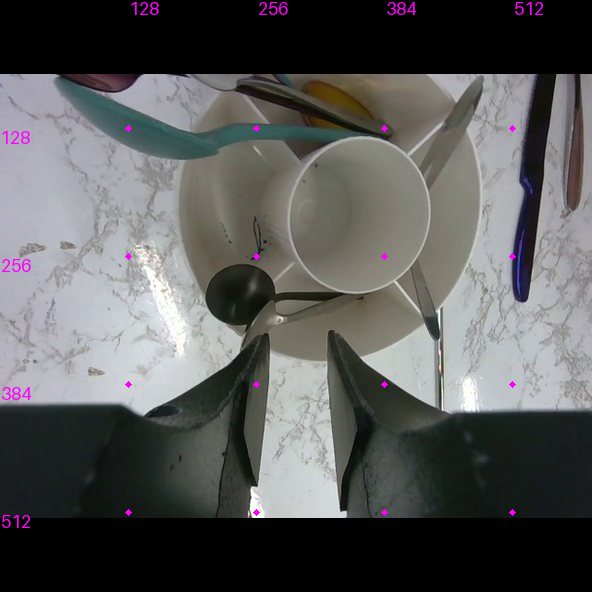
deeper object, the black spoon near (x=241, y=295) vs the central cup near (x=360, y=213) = the central cup
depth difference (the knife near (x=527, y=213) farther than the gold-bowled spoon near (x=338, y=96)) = 10.1 centimeters
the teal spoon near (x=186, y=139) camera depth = 8.9 centimeters
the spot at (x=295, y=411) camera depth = 30.1 centimeters
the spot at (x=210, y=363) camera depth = 27.4 centimeters
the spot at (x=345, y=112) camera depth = 17.7 centimeters
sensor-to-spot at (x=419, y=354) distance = 31.3 centimeters
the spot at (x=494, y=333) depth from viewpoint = 32.4 centimeters
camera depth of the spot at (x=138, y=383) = 26.6 centimeters
